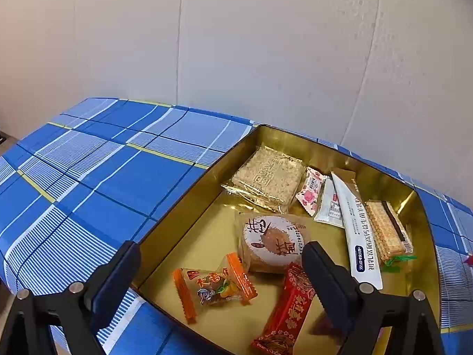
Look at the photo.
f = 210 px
Would pushing the long white stick pack located at (357, 234) to the left, as seen from the camera, move it toward the orange candy packet located at (214, 290)?
yes
Numbering the items starting from the image's right edge, which gets number 1, the biscuit pack located at (387, 231) or the pink floral packet located at (309, 189)?
the biscuit pack
